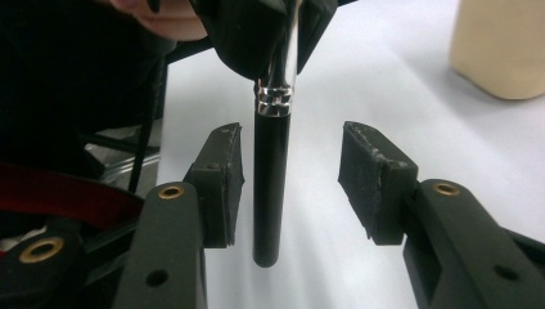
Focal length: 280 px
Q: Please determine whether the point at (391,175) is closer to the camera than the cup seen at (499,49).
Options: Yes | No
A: Yes
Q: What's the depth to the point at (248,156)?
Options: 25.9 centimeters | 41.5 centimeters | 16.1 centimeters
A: 25.9 centimeters
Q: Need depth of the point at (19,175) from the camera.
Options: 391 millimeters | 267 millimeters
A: 267 millimeters
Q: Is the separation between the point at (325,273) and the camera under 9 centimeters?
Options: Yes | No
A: No
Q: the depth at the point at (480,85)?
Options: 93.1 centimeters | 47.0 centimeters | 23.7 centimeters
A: 23.7 centimeters
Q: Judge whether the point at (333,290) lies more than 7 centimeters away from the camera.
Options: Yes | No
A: Yes
